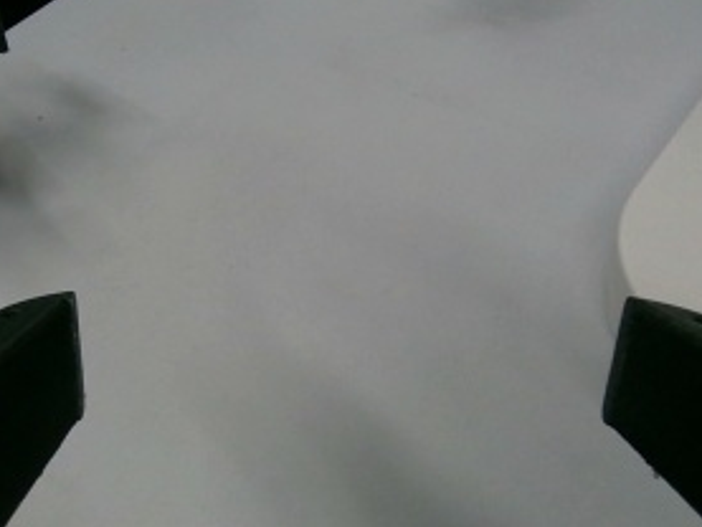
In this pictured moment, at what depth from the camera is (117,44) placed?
402 millimetres

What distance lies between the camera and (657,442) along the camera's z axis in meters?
0.089

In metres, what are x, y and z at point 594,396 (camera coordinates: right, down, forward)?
(0.072, 0.040, 0.175)

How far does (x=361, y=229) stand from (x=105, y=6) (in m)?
0.368

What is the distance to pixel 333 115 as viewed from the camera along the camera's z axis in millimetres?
285

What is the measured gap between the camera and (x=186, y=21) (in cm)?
39.3

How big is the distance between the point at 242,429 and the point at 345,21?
0.826 feet

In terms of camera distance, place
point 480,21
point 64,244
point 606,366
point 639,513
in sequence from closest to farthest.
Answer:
point 639,513 → point 606,366 → point 64,244 → point 480,21

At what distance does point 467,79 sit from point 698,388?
0.723 ft

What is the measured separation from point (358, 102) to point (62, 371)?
232 millimetres

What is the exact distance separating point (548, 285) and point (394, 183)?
8.0 cm

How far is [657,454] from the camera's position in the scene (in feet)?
0.291

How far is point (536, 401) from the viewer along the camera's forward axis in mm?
178

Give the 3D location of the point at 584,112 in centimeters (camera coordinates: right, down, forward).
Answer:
(9.7, -6.3, 24.4)

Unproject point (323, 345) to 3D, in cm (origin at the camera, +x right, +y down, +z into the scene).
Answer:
(-1.1, 3.1, 20.7)

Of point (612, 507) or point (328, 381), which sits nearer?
point (612, 507)

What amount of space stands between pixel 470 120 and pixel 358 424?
14.8 centimetres

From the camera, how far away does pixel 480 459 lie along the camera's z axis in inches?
6.73

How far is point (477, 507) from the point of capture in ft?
0.535

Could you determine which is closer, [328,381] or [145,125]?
[328,381]

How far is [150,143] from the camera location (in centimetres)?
31.2

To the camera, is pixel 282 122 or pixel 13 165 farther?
pixel 13 165

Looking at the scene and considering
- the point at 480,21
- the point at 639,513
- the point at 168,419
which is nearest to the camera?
the point at 639,513
